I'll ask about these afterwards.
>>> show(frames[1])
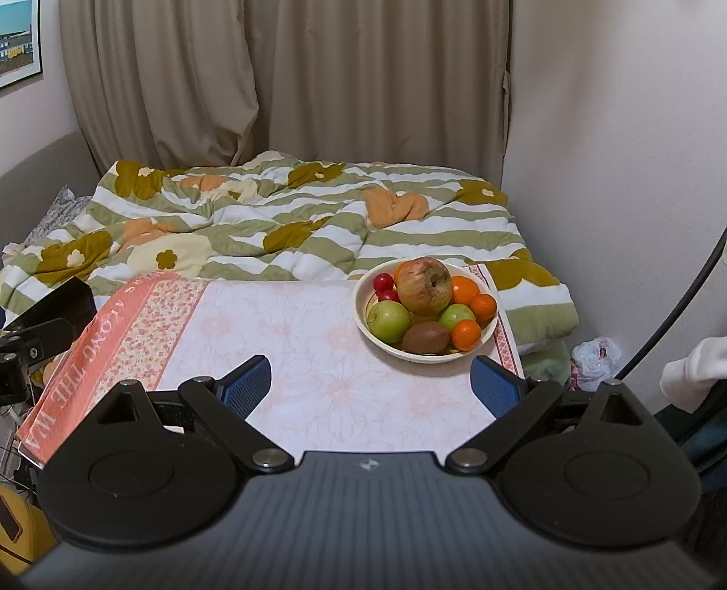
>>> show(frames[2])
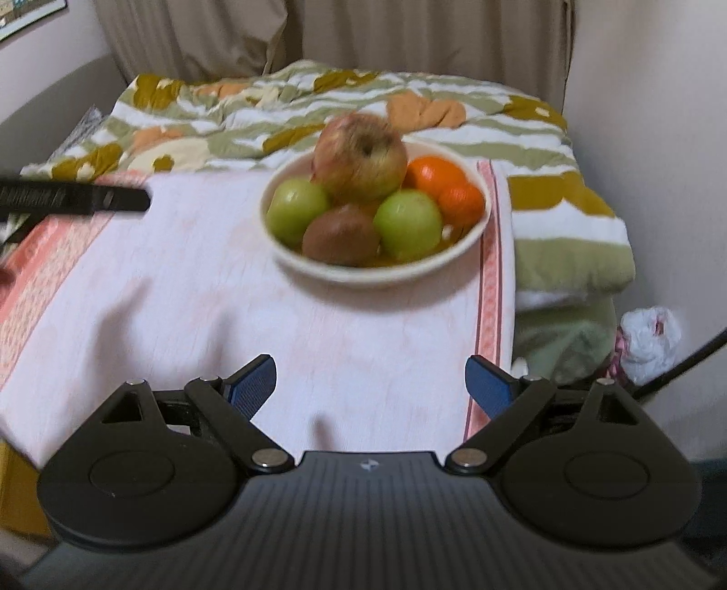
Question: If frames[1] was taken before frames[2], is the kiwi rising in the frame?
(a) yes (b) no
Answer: a

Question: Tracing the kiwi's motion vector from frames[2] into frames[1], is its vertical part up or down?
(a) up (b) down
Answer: b

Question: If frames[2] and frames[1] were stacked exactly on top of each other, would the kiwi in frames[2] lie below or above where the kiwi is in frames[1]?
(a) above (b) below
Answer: a

